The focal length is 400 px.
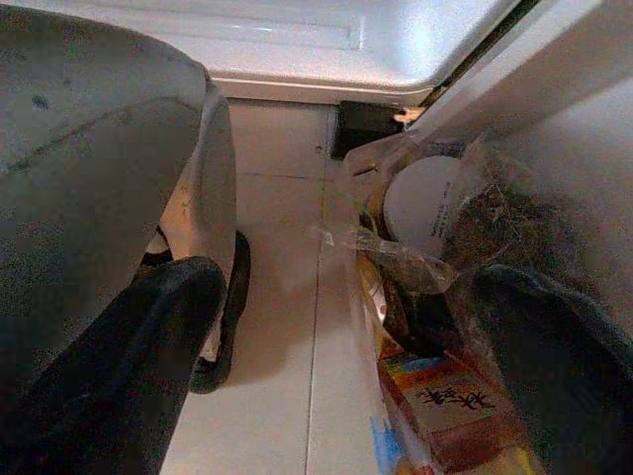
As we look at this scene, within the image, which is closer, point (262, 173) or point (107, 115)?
point (107, 115)

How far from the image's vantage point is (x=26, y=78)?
0.092 metres

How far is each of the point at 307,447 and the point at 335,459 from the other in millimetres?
39

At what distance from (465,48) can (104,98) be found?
0.300 metres

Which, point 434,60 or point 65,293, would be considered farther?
point 434,60

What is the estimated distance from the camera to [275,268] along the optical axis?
1.797ft

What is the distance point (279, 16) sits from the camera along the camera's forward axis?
369 millimetres

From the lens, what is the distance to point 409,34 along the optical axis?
1.210 ft

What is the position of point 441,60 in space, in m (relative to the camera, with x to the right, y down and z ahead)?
(0.113, -0.154, 0.356)

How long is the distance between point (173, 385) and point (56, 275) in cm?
3.5

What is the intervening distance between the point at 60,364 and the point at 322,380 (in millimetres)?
495

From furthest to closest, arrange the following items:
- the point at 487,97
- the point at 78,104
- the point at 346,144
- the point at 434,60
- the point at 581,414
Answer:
the point at 346,144 → the point at 434,60 → the point at 487,97 → the point at 78,104 → the point at 581,414

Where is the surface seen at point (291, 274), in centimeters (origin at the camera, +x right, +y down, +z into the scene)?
(-3.4, 5.8, 54.7)

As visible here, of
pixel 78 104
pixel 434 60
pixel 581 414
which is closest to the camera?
pixel 581 414

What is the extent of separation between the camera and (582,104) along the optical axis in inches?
8.16

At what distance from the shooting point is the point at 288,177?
543 millimetres

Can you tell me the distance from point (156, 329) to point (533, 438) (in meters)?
0.076

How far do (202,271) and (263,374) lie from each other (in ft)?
1.527

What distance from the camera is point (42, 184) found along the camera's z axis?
8.3cm

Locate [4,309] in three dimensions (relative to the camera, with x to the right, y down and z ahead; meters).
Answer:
(-0.059, 0.015, 0.075)

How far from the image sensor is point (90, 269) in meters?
0.094

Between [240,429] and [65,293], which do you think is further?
[240,429]

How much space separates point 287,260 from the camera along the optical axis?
1.801 feet
